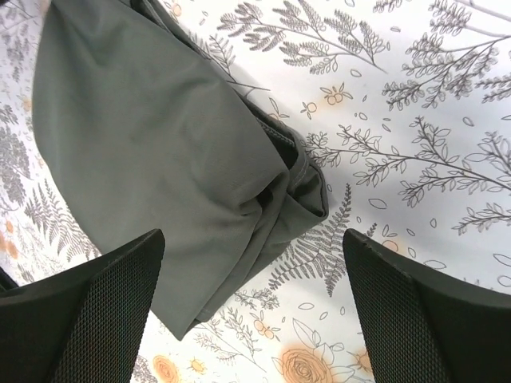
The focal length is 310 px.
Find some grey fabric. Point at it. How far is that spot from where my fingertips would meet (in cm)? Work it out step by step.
Where the fingertips would meet: pixel (252, 235), depth: about 14.9 cm
Grey fabric: pixel (149, 144), depth: about 23.0 cm
Forward = object depth - fingertip depth = 23.0 - 14.9 = 8.1 cm
Right of the fingertips: about -7.7 cm
Down from the fingertips: about -5.7 cm
Straight-line distance = sqrt(forward^2 + right^2 + down^2) = sqrt(8.1^2 + (-7.7)^2 + (-5.7)^2) = 12.5 cm
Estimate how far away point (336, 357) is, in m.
0.219
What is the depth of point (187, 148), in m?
0.208
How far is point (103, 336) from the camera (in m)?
0.090
